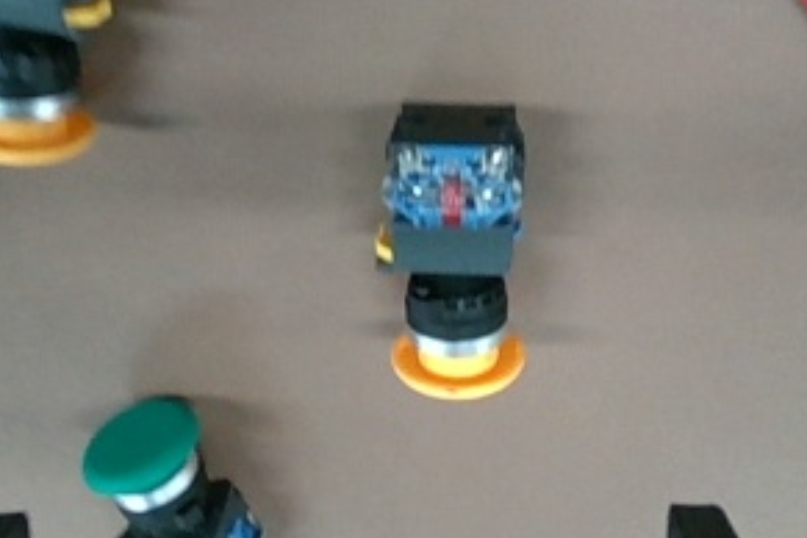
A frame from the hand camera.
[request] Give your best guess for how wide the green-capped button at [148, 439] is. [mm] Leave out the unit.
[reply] 38
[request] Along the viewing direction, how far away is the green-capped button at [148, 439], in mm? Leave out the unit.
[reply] 338
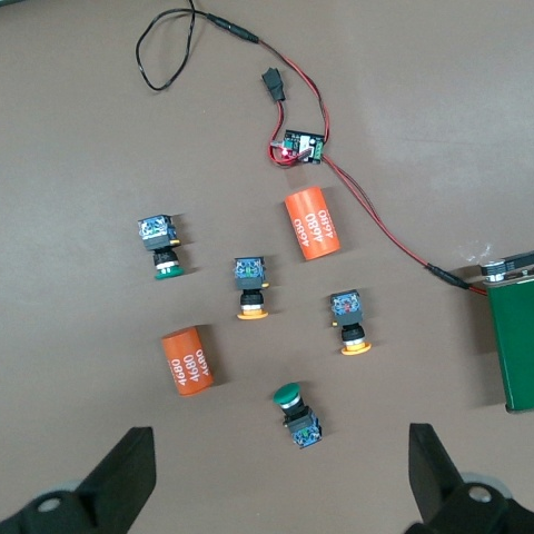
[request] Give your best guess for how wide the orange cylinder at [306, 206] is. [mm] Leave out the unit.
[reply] 45
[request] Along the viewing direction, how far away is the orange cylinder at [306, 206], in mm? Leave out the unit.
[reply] 509
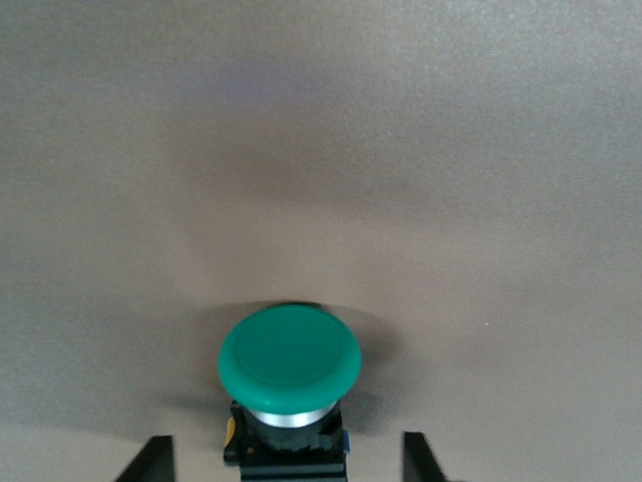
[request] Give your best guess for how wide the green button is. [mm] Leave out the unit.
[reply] 38
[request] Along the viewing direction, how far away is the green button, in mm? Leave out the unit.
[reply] 120
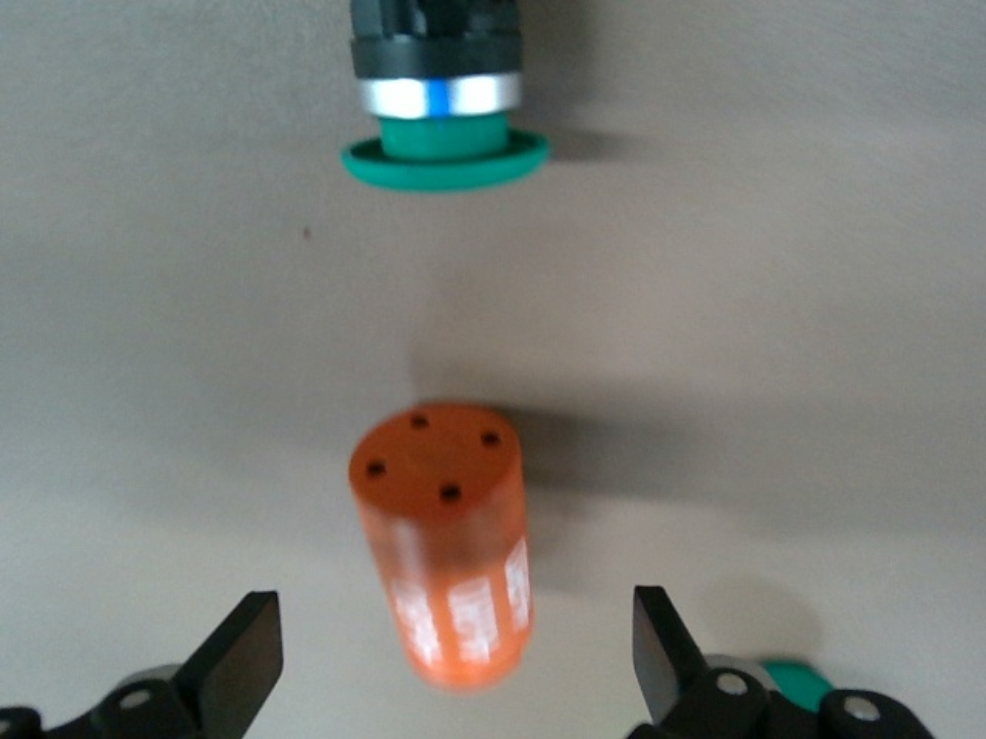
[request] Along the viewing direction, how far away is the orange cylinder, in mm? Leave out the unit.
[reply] 153
